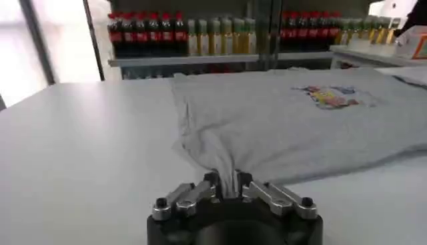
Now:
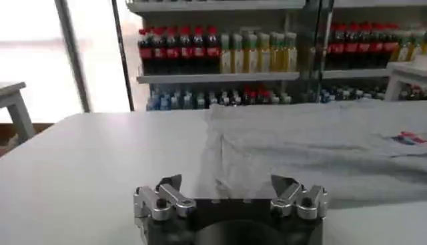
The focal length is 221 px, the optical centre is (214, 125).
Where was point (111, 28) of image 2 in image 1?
[81, 13]
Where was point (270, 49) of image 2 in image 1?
[233, 34]
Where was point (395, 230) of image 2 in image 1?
[275, 127]
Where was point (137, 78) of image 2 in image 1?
[109, 61]
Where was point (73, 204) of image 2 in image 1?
[75, 127]
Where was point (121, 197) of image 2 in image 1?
[108, 123]
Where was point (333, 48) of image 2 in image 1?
[287, 33]
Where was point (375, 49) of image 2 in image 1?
[322, 34]
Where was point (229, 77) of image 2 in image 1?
[196, 59]
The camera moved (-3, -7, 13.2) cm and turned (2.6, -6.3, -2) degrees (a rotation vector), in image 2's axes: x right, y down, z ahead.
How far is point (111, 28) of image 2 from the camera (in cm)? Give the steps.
Match in image 1: (81, 13)
Lens distortion: small
Without the rotation = (81, 13) rotated by (-2.6, 6.3, 2) degrees = (118, 27)
Disparity in x = 118 - 111 = 7 px, too small to triangulate
Depth by eye ≈ 170.0 cm
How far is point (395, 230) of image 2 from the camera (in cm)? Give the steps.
Match in image 1: (275, 127)
Lens distortion: small
Without the rotation = (275, 127) rotated by (-2.6, 6.3, 2) degrees = (302, 140)
Disparity in x = 302 - 395 = -93 px
Pixels from centre = 302 - 214 = 88 px
Depth = (focal length · move right - pixels from centre · move ahead) / disparity = (221 · (-3) - 88 · 13.2) / (-93) = (-663 - 1161.6) / (-93) = -1824.6 / (-93) = 19.6 cm
